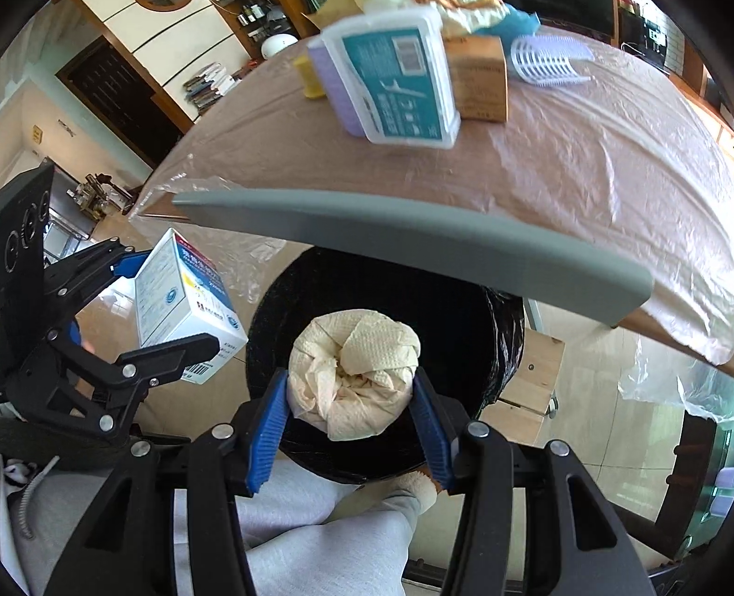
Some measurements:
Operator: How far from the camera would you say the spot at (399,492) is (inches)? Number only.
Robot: 25.9
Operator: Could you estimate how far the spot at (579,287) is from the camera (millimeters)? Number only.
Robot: 89
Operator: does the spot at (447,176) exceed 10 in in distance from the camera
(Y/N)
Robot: N.
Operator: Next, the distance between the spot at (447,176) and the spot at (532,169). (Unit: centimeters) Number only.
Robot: 4.7
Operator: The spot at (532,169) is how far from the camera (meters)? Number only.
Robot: 0.119
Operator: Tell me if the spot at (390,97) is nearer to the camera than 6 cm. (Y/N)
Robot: N.
